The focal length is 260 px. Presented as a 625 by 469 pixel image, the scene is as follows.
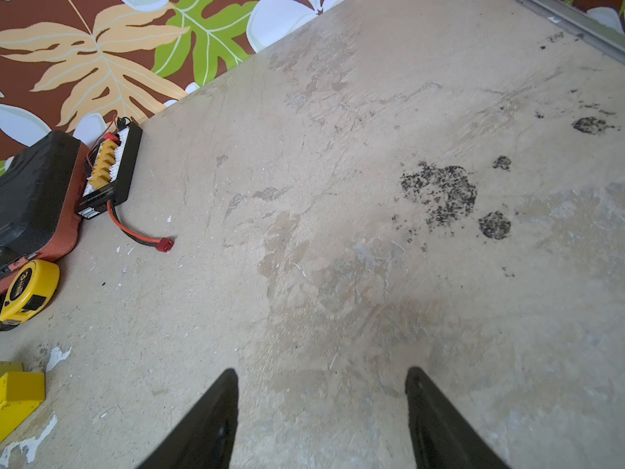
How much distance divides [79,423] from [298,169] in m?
0.276

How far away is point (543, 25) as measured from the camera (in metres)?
0.227

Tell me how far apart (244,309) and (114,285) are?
16.9 centimetres

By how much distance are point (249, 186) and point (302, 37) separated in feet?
0.788

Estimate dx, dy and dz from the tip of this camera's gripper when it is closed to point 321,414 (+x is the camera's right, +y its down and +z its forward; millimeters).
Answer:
(4, 53, 68)

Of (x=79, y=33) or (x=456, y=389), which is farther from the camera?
(x=79, y=33)

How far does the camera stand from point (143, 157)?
382 mm

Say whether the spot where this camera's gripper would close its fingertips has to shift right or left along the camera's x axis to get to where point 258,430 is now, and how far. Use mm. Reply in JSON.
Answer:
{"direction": "left", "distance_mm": 36}

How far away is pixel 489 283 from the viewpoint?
0.159m

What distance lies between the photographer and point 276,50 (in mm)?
381

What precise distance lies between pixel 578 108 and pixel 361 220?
17.1 cm

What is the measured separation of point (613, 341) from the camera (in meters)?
0.128

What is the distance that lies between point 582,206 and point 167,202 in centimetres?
37.0

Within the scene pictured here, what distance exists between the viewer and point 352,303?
0.185 metres

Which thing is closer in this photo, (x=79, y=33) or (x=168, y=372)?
(x=168, y=372)

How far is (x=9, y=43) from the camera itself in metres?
0.362

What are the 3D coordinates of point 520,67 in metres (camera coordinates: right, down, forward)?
(0.175, -0.132, 0.217)

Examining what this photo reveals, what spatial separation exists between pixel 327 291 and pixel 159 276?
17.6cm

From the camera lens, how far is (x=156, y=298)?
254 millimetres

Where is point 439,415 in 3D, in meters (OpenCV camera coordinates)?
(0.035, 0.047, 0.072)

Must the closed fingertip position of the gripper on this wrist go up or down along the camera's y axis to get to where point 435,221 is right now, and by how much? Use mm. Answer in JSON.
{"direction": "up", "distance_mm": 59}

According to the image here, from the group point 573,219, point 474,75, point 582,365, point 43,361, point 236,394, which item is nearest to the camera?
point 236,394

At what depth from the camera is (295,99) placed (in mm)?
312

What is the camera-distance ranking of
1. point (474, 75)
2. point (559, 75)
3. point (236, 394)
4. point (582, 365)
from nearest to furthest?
point (236, 394)
point (582, 365)
point (559, 75)
point (474, 75)

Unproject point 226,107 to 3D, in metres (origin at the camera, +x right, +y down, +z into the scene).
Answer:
(-0.116, -0.161, 0.361)

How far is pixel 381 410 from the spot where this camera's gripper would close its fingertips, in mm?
82

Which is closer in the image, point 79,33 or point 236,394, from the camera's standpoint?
point 236,394
